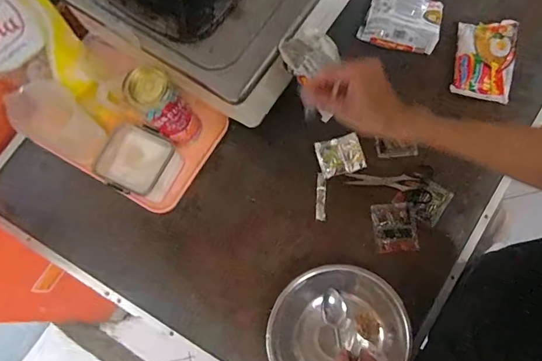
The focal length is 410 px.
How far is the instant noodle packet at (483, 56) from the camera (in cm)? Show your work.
Edges: (503, 19), (492, 102)
Physical size across the line of sight ≈ 15.3 cm
Size in the image = sqrt((503 - 492)^2 + (102 - 19)^2) = 84 px
Distance = focal length * physical size / size in the image = 410 * 15.3 / 84 = 74.7 cm
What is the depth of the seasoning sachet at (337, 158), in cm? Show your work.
Edges: (317, 162), (362, 150)
Physical size across the line of sight ≈ 8.4 cm
Size in the image = sqrt((362 - 317)^2 + (162 - 150)^2) = 47 px
Distance = focal length * physical size / size in the image = 410 * 8.4 / 47 = 73.3 cm
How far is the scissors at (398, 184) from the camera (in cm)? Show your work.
Edges: (344, 182), (431, 175)
Physical size across the line of sight ≈ 15.6 cm
Size in the image = sqrt((431 - 344)^2 + (182 - 175)^2) = 87 px
Distance = focal length * physical size / size in the image = 410 * 15.6 / 87 = 73.5 cm
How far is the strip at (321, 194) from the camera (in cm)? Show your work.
Edges: (321, 173), (320, 222)
Physical size across the line of sight ≈ 8.6 cm
Size in the image = sqrt((321 - 320)^2 + (222 - 173)^2) = 49 px
Distance = focal length * physical size / size in the image = 410 * 8.6 / 49 = 72.0 cm
